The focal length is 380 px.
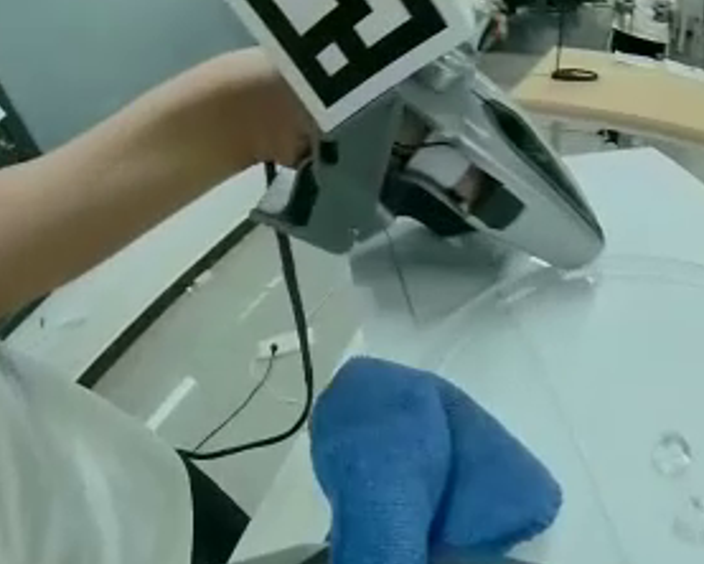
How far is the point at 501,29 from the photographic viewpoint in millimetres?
3750

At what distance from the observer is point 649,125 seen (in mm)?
983

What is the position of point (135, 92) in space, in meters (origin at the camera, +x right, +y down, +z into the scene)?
(-1.211, -1.092, 1.990)

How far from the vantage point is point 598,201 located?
24.5 cm

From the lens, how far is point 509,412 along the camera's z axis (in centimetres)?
15.1

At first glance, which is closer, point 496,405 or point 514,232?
point 496,405

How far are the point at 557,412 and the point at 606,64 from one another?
6.170 feet

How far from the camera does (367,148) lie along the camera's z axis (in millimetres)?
173

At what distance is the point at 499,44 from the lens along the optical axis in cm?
395.5

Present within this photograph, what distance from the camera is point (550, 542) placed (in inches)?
4.43

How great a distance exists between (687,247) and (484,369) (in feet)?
0.551

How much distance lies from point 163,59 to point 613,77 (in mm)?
2274

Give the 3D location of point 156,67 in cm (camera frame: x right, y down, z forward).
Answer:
(-112.2, -125.7, 202.9)

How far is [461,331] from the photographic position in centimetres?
18.9

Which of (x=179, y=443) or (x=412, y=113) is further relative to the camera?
(x=179, y=443)

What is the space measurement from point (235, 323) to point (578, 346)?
5.555 feet

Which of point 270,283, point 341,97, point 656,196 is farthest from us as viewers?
point 270,283
